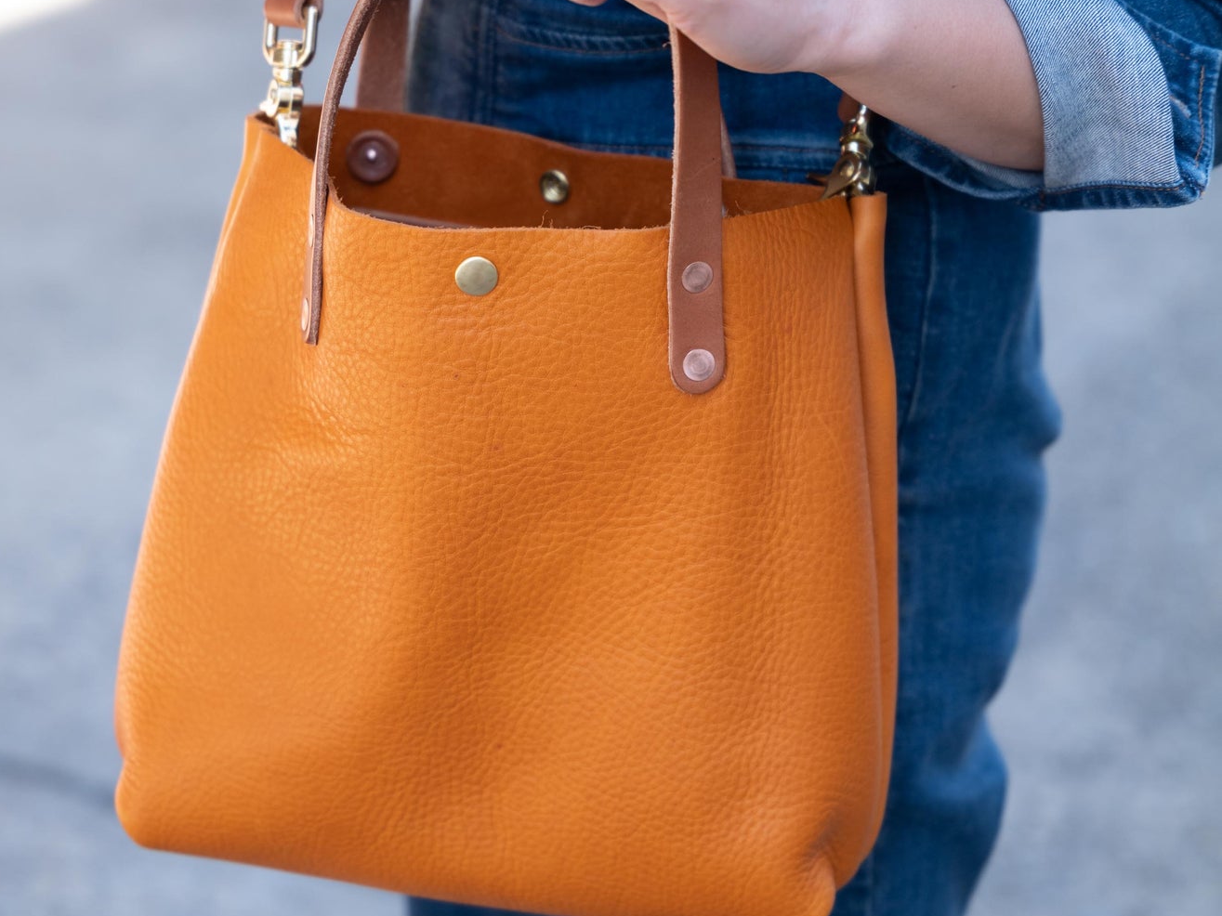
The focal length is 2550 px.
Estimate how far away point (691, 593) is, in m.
0.858
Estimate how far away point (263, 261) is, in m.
0.884
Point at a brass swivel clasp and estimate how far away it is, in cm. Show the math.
Location: (288, 73)
Opposite edges: (283, 141), (309, 6)
Span in pixels = √((309 − 283)² + (141 − 6)²) = 137 px
Real span ≈ 4.9 cm
Depth = focal length × real span ÷ span in pixels = 2550 × 4.9 ÷ 137 = 91.2 cm
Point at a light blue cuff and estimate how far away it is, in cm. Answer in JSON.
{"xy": [1078, 66], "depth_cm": 83.3}
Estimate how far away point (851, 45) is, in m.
0.808
